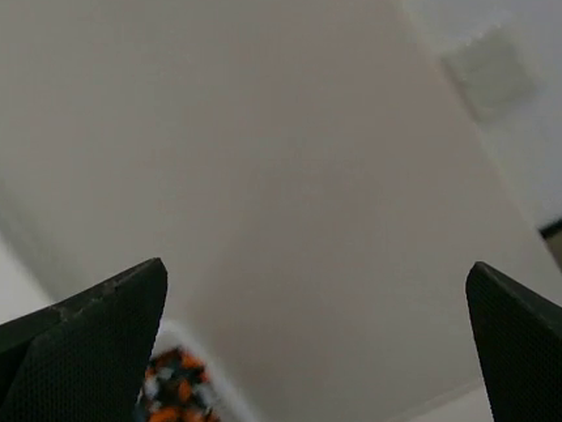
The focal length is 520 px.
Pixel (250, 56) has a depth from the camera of 0.559 m.
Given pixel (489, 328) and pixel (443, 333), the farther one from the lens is pixel (443, 333).
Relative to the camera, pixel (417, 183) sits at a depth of 0.566 m.
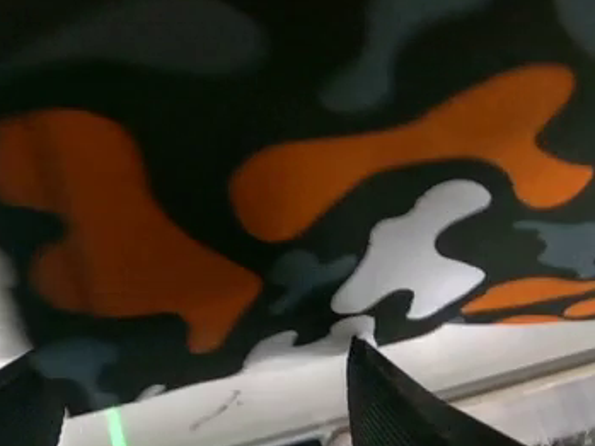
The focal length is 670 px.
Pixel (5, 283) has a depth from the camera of 0.108 m.
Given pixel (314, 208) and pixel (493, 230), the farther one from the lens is pixel (493, 230).
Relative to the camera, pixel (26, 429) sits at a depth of 0.112 m.
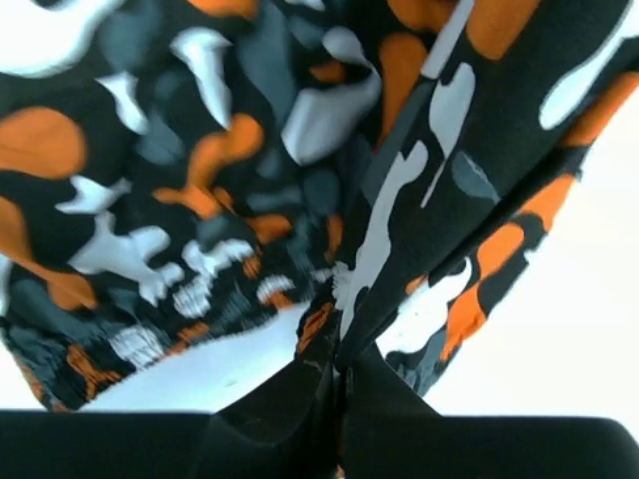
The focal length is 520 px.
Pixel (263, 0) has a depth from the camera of 0.194 m.
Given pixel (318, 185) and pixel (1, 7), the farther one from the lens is pixel (318, 185).
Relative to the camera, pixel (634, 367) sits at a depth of 0.388 m.
